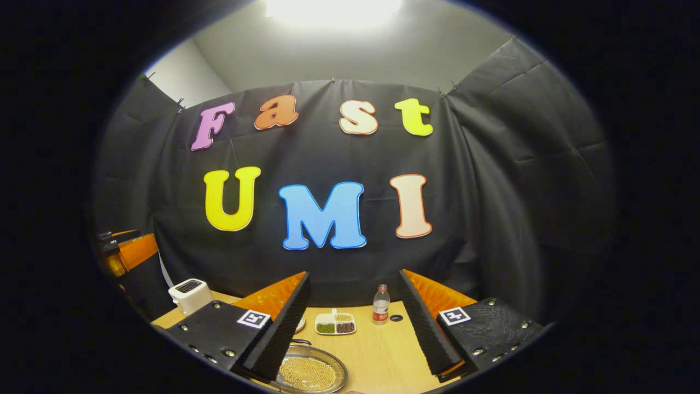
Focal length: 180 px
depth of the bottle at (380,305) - 0.523m
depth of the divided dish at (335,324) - 0.519m
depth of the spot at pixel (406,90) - 0.807m
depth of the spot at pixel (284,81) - 0.870m
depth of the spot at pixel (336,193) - 0.710m
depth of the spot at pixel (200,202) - 0.607m
